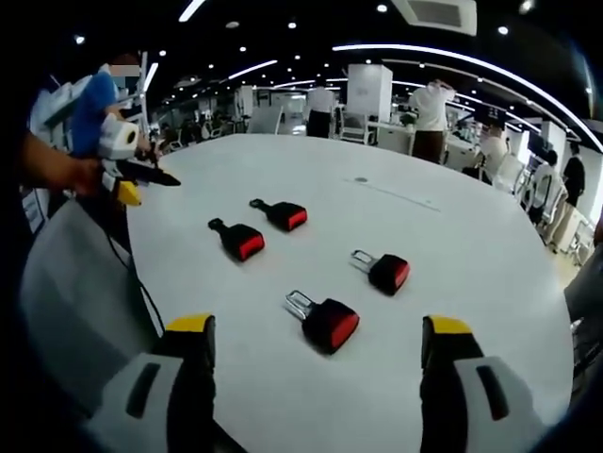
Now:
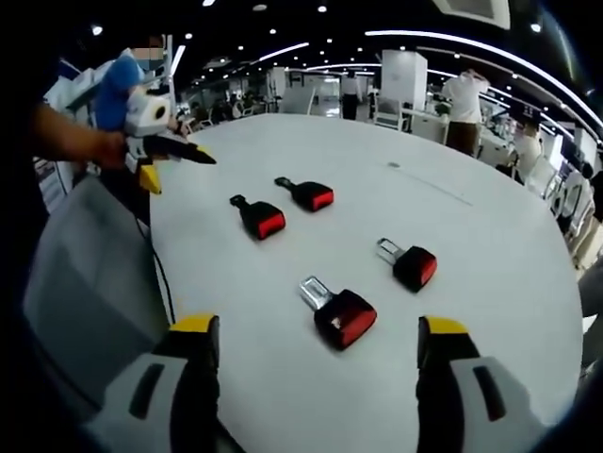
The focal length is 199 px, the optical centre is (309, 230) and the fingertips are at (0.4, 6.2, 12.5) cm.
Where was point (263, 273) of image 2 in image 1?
[248, 291]
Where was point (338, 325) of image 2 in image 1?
[326, 331]
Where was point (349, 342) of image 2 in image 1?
[337, 345]
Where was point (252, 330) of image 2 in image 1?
[245, 343]
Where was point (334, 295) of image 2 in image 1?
[317, 305]
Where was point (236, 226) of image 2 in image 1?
[216, 249]
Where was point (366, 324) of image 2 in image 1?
[351, 328]
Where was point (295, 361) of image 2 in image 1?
[288, 368]
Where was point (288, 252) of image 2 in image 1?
[269, 270]
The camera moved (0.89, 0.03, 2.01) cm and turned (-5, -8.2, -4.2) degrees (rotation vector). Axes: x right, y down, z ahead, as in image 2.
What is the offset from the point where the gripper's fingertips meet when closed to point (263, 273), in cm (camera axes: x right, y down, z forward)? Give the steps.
Same point in image 1: (248, 291)
Lens distortion: too large to triangulate
Estimated depth: about 24.9 cm
Right of the camera: about -6.0 cm
Down from the camera: about 5.5 cm
Offset = (right, down, depth) - fingertips = (-6.0, 5.5, 24.9) - (0.4, 6.2, 12.5) = (-6.4, -0.7, 12.4) cm
Between the fingers? no
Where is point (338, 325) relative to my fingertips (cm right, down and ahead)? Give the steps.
Same point in image 1: (326, 331)
Lens distortion: too large to triangulate
Estimated depth: about 16.5 cm
Right of the camera: about 2.6 cm
Down from the camera: about 8.6 cm
Offset = (right, down, depth) - fingertips = (2.6, 8.6, 16.5) - (0.4, 6.2, 12.5) = (2.2, 2.4, 4.0) cm
Between the fingers? no
